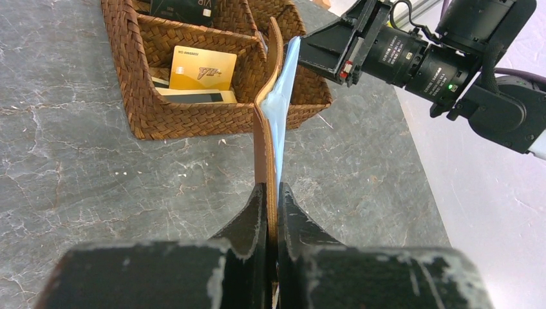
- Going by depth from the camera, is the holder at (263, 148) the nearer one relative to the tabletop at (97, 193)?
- Yes.
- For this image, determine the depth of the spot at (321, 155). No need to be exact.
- I'd estimate 19 in.
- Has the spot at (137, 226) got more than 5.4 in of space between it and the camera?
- Yes.
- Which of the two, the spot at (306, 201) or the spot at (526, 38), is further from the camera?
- The spot at (526, 38), I'd say.
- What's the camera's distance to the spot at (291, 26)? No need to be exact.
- About 17 in from the camera.
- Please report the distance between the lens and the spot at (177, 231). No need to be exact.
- Close to 11 in.
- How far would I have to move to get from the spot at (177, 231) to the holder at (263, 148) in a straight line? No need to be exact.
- It's about 8 in.
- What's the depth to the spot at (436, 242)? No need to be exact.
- 25 in.
